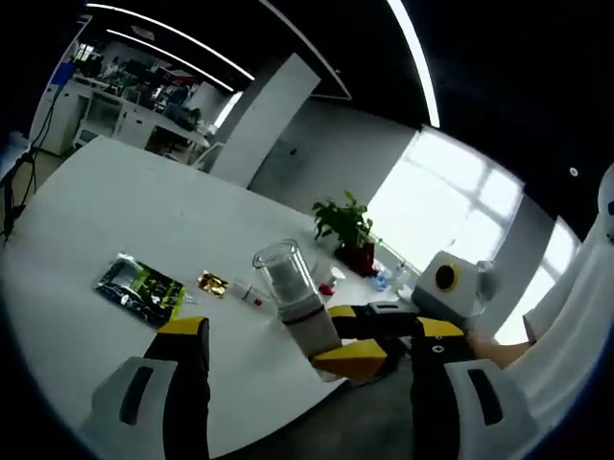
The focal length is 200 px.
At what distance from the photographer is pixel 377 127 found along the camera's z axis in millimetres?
2758

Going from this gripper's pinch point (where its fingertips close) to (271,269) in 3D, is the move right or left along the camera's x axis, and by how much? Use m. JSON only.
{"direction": "left", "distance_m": 0.020}

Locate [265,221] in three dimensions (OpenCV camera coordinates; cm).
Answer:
(-22.5, -3.8, 97.7)

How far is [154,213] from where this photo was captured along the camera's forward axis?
0.438 m

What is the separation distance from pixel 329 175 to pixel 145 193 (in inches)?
110.23

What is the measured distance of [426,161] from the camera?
7.602 feet

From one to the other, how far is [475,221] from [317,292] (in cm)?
263.8

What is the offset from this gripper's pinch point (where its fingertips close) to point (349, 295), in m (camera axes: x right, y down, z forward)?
(0.159, 0.217, 0.661)

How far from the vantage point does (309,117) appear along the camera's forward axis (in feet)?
11.549

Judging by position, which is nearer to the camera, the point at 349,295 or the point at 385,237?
the point at 349,295

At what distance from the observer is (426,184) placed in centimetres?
228.9

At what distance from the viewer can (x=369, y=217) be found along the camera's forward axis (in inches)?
105.50

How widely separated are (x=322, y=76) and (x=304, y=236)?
3129mm

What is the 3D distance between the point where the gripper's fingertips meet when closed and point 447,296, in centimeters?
13.2

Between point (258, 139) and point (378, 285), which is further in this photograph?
point (258, 139)

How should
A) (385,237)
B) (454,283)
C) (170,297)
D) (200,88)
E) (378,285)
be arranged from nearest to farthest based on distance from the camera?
(454,283)
(170,297)
(378,285)
(385,237)
(200,88)

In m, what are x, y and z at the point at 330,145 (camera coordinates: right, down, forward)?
(0.319, -1.398, 3.151)

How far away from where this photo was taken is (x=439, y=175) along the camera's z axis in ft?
7.191

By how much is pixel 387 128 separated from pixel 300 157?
5.112 feet

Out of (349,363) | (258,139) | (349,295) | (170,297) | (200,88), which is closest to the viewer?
(349,363)

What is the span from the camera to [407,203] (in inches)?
94.74

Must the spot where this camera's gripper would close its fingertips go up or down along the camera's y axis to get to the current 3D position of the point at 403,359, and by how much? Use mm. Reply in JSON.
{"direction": "down", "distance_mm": 44}

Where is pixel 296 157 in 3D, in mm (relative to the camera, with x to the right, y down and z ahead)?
(-255, -1287, 3468)

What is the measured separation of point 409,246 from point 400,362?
8.194 ft

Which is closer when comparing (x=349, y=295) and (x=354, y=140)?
(x=349, y=295)

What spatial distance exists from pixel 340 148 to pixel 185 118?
2.551 meters

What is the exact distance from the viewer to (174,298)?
28.3 cm
